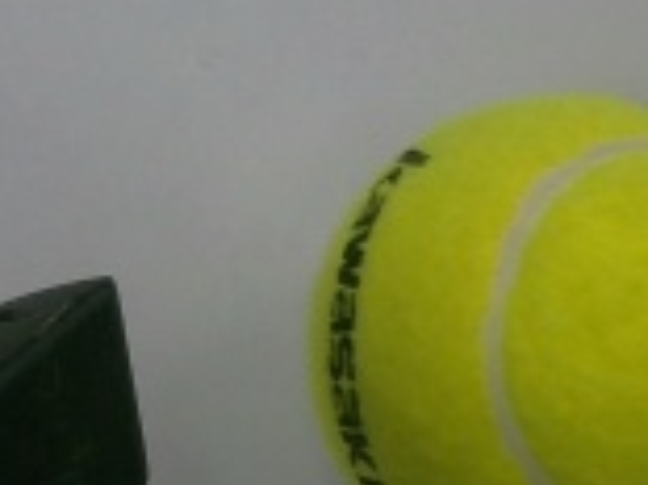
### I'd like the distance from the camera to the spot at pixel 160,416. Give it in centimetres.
16.6 cm

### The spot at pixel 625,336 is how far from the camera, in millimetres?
90 mm

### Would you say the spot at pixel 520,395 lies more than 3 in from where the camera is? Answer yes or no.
Yes

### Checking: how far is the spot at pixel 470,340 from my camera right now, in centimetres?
9.5 cm

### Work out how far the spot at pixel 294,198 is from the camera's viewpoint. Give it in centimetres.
17.3 cm

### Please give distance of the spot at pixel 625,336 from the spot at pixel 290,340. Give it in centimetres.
8.4 cm

